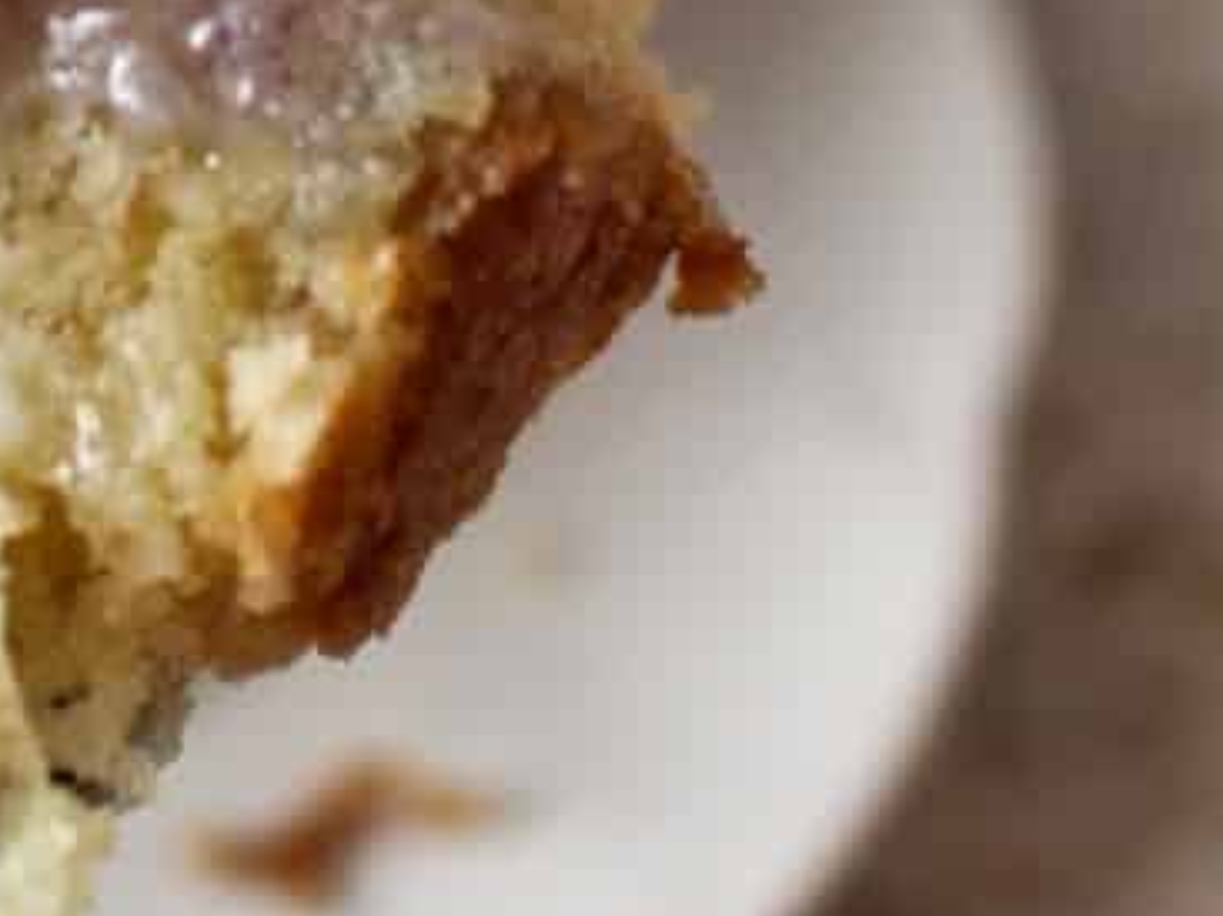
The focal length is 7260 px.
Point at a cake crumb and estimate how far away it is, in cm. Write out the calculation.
Position in the image: (345, 827)
Opposite edges: (205, 870), (492, 790)
Size in the image = √((492 − 205)² + (870 − 790)²) = 298 px
Physical size ≈ 1.2 cm
Depth = focal length × physical size ÷ size in the image = 7260 × 1.2 ÷ 298 = 29.2 cm
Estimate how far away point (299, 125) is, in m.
0.226
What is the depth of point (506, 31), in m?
0.228
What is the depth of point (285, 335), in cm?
22.5
